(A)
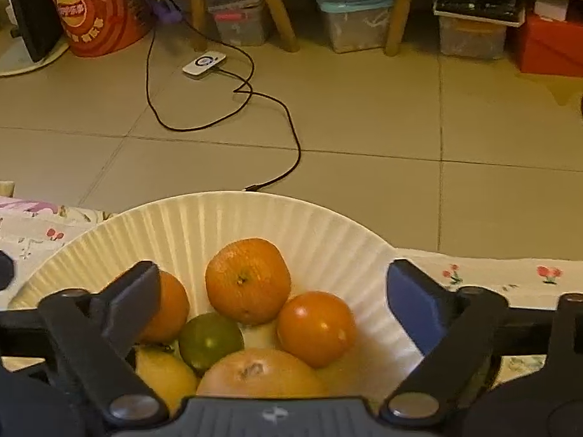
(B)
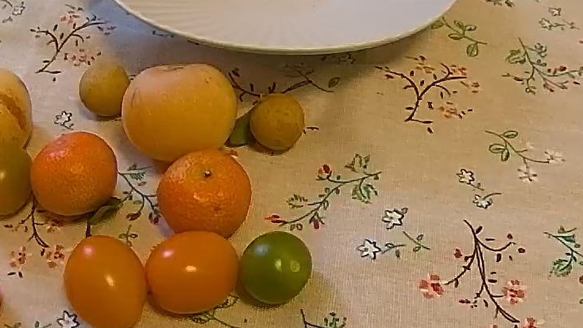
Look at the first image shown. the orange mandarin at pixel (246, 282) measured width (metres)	0.037
